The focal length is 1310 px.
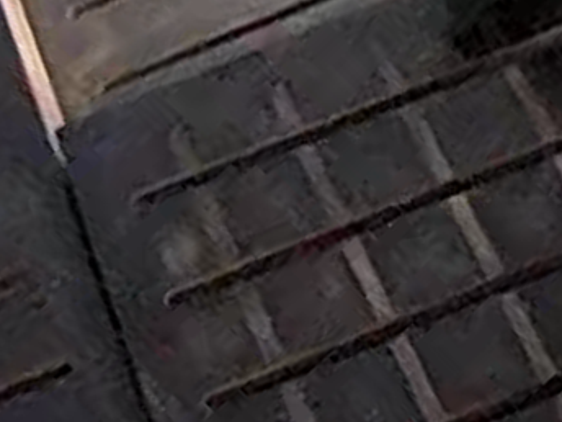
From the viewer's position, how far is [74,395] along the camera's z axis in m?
0.670

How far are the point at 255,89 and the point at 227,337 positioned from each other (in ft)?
0.466

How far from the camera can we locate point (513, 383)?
63.1cm

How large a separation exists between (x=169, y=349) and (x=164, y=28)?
0.828 feet

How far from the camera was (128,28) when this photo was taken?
84.3cm

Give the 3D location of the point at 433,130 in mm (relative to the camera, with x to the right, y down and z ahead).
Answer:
(81, -43, 692)

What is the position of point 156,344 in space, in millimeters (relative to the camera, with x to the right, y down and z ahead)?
(-62, 68, 671)

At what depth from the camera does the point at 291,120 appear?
2.329 feet

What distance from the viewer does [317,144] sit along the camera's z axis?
0.700m

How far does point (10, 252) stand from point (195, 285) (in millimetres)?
106

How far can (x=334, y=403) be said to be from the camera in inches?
25.21

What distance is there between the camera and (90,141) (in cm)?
72.8

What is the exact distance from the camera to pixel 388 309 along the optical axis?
2.151 feet

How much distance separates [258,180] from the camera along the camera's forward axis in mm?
698

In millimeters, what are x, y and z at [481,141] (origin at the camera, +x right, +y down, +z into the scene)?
(105, -37, 683)

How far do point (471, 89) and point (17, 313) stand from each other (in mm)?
265
